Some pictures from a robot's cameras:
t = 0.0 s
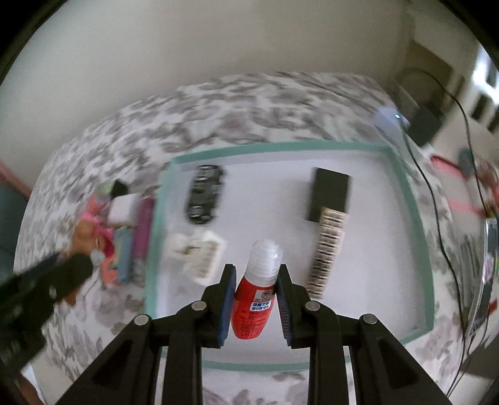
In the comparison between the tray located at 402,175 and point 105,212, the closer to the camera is the tray located at 402,175.
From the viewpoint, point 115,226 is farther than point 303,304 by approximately 0.132 metres.
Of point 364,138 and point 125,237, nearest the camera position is point 125,237.
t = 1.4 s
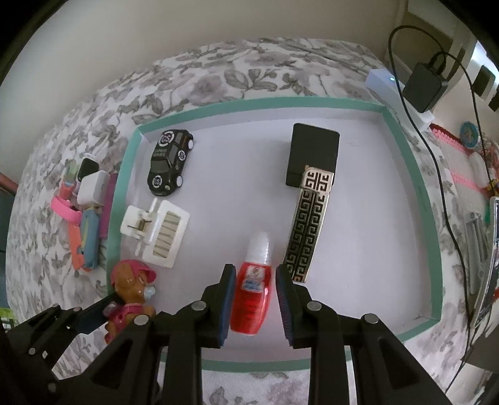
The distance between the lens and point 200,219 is 0.164 metres.
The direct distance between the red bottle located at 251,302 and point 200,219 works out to 0.084 metres.
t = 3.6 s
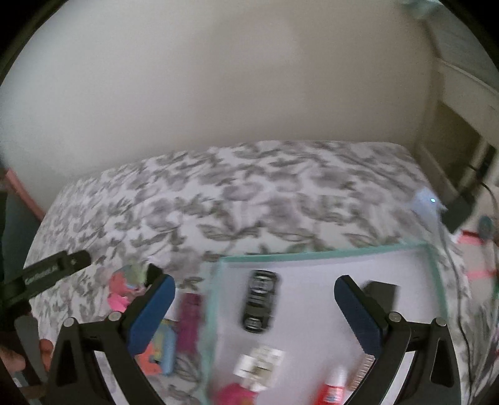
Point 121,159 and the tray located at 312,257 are 0.606 metres apart.
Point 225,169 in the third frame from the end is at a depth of 0.237 metres.
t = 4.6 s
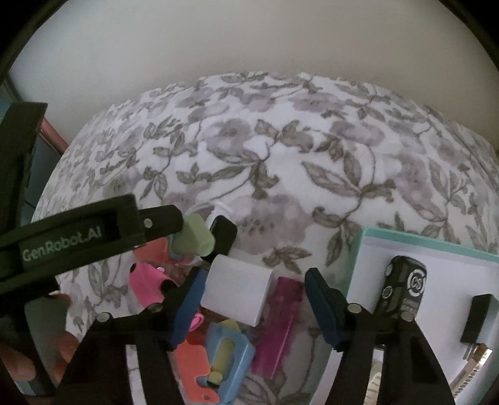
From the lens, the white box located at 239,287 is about 0.120 metres away.
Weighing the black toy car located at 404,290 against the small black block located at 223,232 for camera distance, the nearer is the black toy car.
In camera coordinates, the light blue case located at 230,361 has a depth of 0.108 metres.
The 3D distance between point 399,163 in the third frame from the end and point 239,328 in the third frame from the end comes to 0.217 metres.
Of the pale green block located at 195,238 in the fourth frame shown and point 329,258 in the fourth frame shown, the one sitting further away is point 329,258 in the fourth frame shown.
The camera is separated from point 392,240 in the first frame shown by 0.176 metres.
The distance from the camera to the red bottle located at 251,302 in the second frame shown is 0.121 metres.
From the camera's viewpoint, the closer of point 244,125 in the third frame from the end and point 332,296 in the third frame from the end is point 332,296 in the third frame from the end.
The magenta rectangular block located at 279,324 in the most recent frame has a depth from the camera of 0.121 metres.
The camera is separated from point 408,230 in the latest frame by 0.132 metres.
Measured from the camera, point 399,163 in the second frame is 0.154 metres away.
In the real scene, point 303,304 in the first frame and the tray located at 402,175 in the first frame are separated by 0.208 metres, point to point.
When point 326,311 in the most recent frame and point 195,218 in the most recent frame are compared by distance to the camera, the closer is point 326,311 in the most recent frame.
